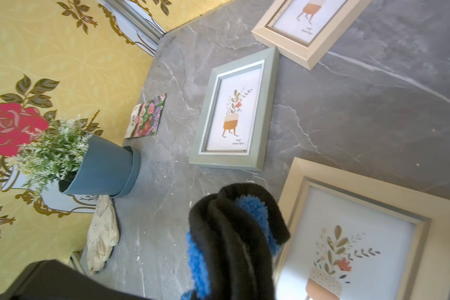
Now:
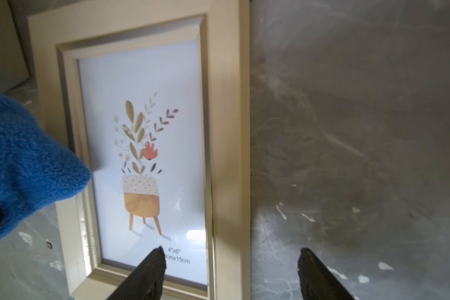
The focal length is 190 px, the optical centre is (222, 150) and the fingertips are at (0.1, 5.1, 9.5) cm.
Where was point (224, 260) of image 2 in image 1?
out of view
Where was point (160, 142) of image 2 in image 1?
[356, 263]
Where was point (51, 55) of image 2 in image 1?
[300, 178]
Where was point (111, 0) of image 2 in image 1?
[360, 177]
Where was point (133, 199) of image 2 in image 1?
[315, 287]
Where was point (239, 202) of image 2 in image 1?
out of view
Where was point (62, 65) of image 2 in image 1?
[302, 185]
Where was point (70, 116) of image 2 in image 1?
[295, 211]
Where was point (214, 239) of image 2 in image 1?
out of view
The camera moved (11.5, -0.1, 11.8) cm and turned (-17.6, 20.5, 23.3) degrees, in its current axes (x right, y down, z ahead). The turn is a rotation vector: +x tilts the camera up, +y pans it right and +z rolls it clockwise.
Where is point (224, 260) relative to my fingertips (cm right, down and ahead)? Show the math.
Match in image 1: out of view, so can't triangulate
Estimated depth ≈ 12.0 cm
Right of the camera ≈ 0.1 cm
Down from the camera ≈ 6.5 cm
Offset = (right, down, depth) - fingertips = (0.1, 6.5, 12.0) - (0.1, 5.1, 9.5) = (0.0, 1.4, 2.5) cm
Is that point where the fingertips would close? no
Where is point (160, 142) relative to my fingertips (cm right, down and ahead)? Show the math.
Match in image 1: (356, 263)
Lens distortion: small
With the camera's turn undone = (356, 263) rotated by (17.6, -20.5, -23.3) degrees = (281, 149)
Parallax in x = 281 - 160 = 121 px
Pixels from centre = 281 - 222 = 59 px
Depth = (focal length * move right - pixels from centre * move ahead) / parallax = (190 * 11.5 - 59 * 11.8) / 121 = (2185 - 696.2) / 121 = 1488.8 / 121 = 12.3 cm
Right of the camera = (x - centre x) * depth / focal length = (160 - 222) * 12.3 / 190 = -4.0 cm
Down from the camera = (y - centre y) * depth / focal length = (142 - 150) * 12.3 / 190 = -0.5 cm
Offset = (right, down, depth) - fingertips = (-4.0, -0.5, 12.3) - (0.1, 5.1, 9.5) = (-4.1, -5.6, 2.8) cm
Is that point where the fingertips would close? no
